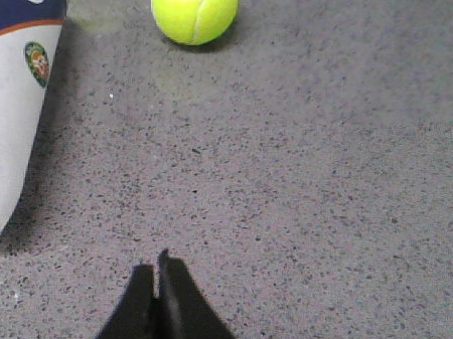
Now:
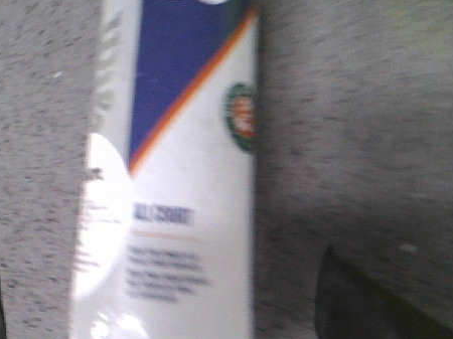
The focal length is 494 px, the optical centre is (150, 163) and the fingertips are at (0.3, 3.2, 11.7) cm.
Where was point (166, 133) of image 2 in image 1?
out of view
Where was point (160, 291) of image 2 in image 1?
out of view
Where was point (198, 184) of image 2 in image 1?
out of view
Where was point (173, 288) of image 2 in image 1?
out of view
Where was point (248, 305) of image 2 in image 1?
[22, 158]
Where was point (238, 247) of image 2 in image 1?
[19, 118]
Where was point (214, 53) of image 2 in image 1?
[25, 22]
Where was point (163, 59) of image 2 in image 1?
out of view
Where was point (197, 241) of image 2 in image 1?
out of view
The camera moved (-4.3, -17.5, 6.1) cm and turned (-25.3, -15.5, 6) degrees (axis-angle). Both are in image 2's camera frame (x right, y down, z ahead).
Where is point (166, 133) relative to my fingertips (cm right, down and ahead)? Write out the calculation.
In image 1: out of view, so can't triangulate
Depth by eye ~ 19.5 cm
Right of the camera = (x - centre x) * depth / focal length = (166 - 150) * 19.5 / 494 = 0.6 cm
Down from the camera = (y - centre y) * depth / focal length = (133 - 163) * 19.5 / 494 = -1.2 cm
Offset = (right, down, depth) - fingertips = (0.6, -1.2, 19.5) - (0.3, 3.2, 11.7) = (0.3, -4.4, 7.8) cm
Between the fingers? no
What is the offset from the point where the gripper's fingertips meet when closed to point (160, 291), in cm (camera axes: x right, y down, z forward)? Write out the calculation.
In image 1: out of view, so can't triangulate
Depth by eye ~ 18.2 cm
Right of the camera = (x - centre x) * depth / focal length = (160 - 150) * 18.2 / 494 = 0.4 cm
Down from the camera = (y - centre y) * depth / focal length = (291 - 163) * 18.2 / 494 = 4.7 cm
Offset = (right, down, depth) - fingertips = (0.4, 4.7, 18.2) - (0.3, 3.2, 11.7) = (0.1, 1.5, 6.5) cm
Between the fingers? no
